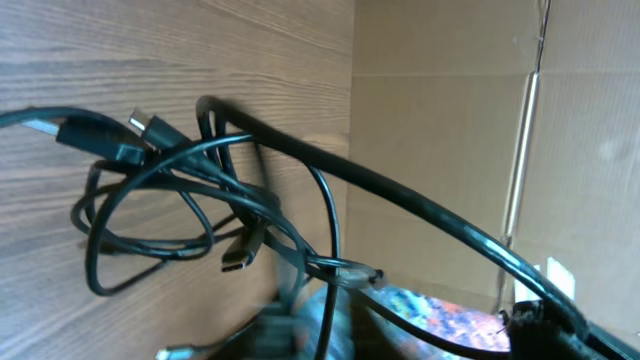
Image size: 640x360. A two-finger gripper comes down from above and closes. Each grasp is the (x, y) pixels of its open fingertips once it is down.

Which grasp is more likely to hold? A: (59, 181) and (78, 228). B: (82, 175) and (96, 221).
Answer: B

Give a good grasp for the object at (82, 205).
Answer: [[71, 225], [99, 172]]

